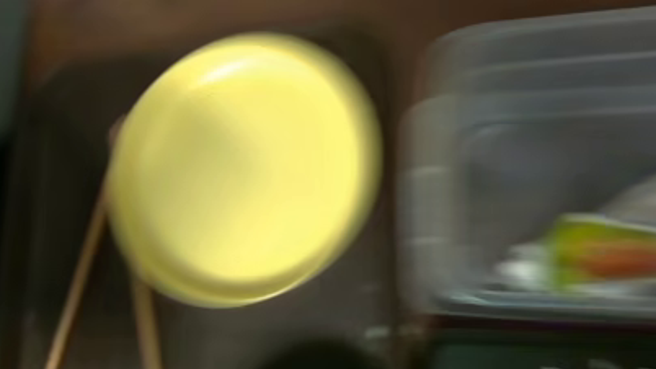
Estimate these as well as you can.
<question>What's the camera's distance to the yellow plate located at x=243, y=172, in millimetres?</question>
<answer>378 millimetres from the camera.</answer>
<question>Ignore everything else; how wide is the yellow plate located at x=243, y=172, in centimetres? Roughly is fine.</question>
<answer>It measures about 20 centimetres.</answer>
